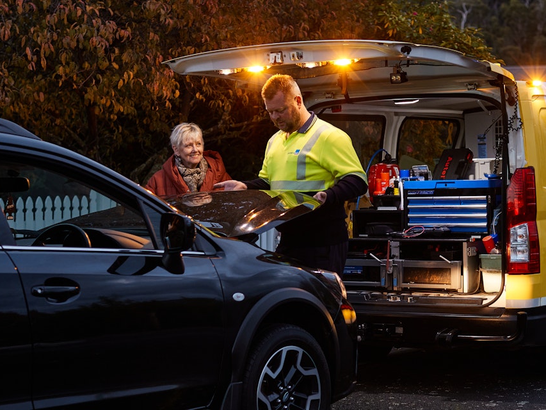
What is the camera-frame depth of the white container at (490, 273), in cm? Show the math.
Opposite edges: (491, 254), (490, 293)
Actual size parallel to the image plane ≈ 25.1 cm
Size in the image = √((491 - 490)² + (293 - 254)²) = 39 px
Focal length ≈ 1010 px
Depth = focal length × actual size / size in the image = 1010 × 25.1 / 39 = 650.0 cm
